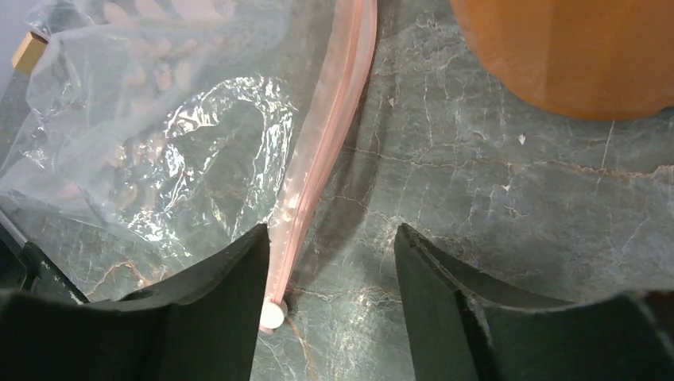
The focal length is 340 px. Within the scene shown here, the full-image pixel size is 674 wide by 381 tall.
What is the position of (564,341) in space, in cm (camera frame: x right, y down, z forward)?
(3.0, 2.0, 4.4)

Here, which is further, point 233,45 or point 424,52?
point 233,45

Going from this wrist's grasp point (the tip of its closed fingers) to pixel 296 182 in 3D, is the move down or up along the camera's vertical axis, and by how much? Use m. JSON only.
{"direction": "up", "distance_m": 0.022}

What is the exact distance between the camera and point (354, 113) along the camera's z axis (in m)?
0.21

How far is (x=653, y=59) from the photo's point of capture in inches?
3.91

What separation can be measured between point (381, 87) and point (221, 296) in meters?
0.16

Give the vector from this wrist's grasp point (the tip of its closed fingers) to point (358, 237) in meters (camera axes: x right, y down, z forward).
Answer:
(0.014, 0.009, 0.040)

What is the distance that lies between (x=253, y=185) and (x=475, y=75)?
0.15 metres

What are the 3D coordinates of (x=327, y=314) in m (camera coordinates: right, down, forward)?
(-0.005, 0.068, 0.188)

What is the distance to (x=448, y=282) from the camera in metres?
0.08

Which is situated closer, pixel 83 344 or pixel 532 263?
pixel 83 344

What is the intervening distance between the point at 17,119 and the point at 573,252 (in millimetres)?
644

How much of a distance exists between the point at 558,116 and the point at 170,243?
0.26 m

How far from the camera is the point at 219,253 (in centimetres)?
10.7

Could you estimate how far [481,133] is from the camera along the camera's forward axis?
17.1cm

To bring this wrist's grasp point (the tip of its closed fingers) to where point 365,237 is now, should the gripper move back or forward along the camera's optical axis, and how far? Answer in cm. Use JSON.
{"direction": "forward", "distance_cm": 3.8}

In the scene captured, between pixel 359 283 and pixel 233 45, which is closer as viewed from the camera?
pixel 359 283

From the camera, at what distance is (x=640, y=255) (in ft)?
0.43

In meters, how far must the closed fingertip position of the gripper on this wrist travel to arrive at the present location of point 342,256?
0.05

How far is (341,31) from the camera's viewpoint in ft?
0.71

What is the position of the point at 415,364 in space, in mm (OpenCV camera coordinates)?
(26, 57, 113)

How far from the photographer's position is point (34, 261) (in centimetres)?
35.6

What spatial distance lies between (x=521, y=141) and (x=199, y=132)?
0.723ft

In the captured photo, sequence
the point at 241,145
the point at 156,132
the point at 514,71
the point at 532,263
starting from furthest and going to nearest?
the point at 156,132
the point at 241,145
the point at 532,263
the point at 514,71

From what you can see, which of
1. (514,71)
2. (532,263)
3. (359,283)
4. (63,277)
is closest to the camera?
(514,71)

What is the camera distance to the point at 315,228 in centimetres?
20.5

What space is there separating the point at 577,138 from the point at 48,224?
466mm
